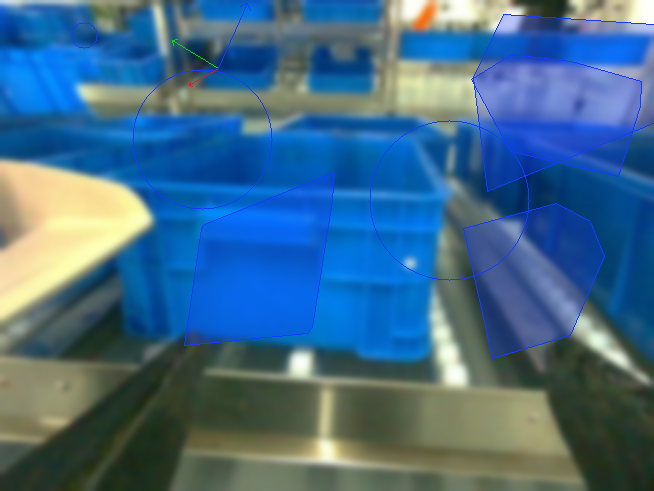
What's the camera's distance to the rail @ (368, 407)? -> 0.351 m
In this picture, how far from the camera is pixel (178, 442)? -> 0.087 m
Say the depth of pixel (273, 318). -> 0.403 m
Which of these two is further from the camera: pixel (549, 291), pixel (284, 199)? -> pixel (549, 291)
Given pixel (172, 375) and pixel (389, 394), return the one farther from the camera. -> pixel (389, 394)
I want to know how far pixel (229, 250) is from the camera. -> 0.377 m
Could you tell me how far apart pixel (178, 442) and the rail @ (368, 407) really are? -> 0.289 m
